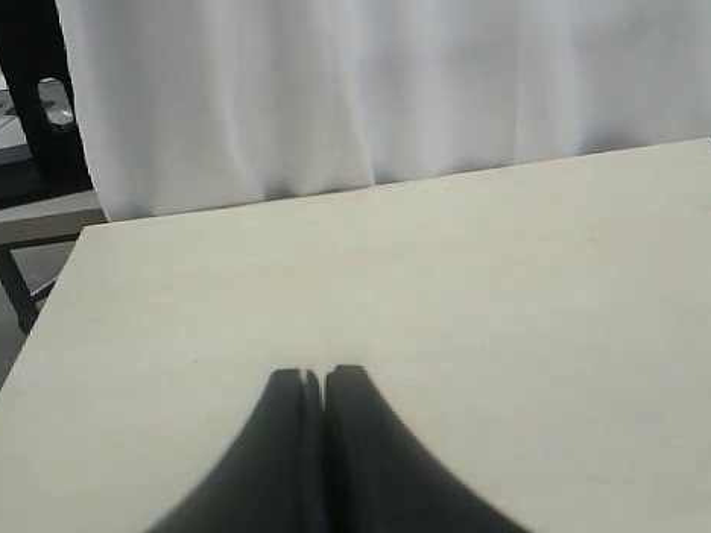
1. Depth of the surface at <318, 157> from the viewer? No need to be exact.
Roughly 67 cm from the viewpoint.
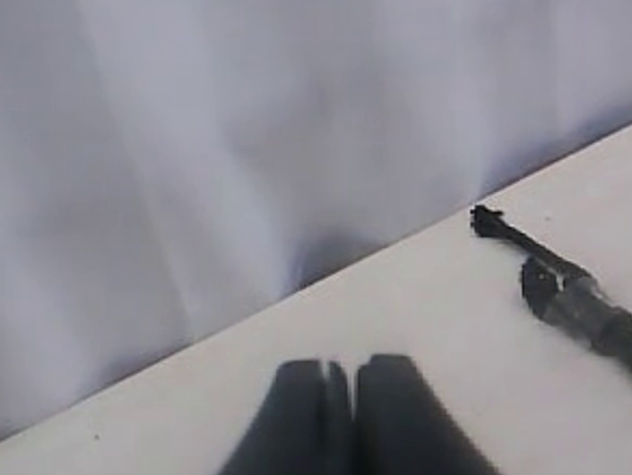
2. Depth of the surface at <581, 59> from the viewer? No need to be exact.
Roughly 63 cm from the viewpoint.
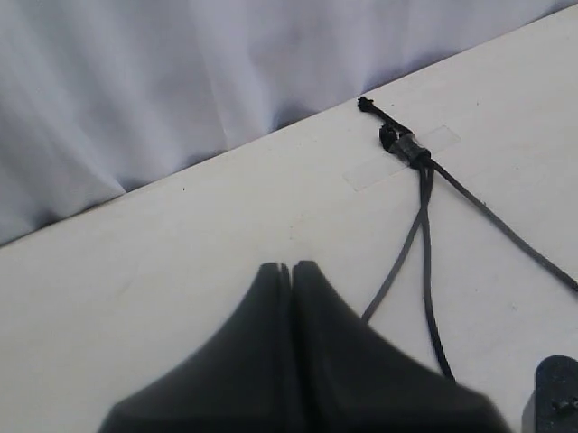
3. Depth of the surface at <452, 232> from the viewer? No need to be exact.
Roughly 44 cm from the viewpoint.
